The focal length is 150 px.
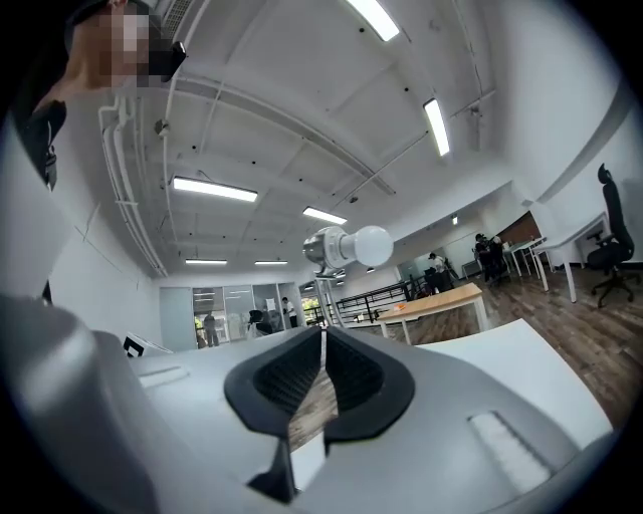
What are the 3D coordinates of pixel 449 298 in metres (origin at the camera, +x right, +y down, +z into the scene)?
(1.369, 0.511, 1.351)

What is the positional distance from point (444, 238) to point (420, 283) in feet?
5.838

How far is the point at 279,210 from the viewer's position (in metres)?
3.890

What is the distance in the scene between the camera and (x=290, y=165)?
2606 mm

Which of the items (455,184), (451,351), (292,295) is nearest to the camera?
(451,351)

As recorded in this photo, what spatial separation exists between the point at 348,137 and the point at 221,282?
18.778ft

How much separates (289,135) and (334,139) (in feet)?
2.345

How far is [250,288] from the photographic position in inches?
213.33

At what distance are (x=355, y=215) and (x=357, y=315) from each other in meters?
3.264

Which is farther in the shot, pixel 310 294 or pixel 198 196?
pixel 310 294

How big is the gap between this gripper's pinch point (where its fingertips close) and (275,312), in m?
6.339

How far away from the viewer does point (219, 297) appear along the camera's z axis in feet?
14.929

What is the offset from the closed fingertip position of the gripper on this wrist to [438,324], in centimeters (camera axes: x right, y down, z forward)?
(221.0, 135.9, 226.4)

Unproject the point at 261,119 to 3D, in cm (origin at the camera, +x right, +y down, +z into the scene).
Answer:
(-84.4, -175.9, 153.1)

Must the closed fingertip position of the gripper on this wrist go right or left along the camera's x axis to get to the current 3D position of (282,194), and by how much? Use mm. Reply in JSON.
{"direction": "left", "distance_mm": 988}

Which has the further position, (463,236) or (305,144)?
(463,236)

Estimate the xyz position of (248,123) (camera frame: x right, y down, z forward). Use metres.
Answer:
(-1.123, -1.884, 1.671)

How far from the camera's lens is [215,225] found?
12.229ft

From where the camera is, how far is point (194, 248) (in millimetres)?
4177

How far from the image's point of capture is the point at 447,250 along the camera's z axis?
4413 mm

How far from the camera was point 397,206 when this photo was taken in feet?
12.304

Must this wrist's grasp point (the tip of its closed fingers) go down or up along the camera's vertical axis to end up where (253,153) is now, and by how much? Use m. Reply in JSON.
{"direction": "up", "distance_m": 1.751}

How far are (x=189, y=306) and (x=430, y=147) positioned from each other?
779.4cm

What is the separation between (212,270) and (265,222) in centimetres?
280.2

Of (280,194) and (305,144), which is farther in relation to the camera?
(280,194)

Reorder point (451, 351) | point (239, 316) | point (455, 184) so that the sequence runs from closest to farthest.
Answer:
1. point (451, 351)
2. point (455, 184)
3. point (239, 316)

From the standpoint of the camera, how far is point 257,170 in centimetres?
252.5
